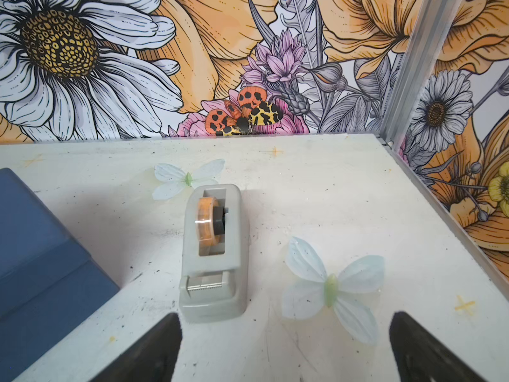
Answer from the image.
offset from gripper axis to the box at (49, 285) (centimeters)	16.5 to the left / 2.8 down
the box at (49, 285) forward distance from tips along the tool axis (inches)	1.9
